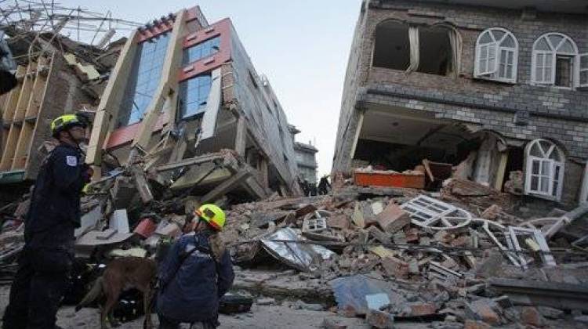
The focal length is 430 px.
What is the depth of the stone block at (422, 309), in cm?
548.0
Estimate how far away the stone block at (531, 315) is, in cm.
550.8
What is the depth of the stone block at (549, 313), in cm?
589.5
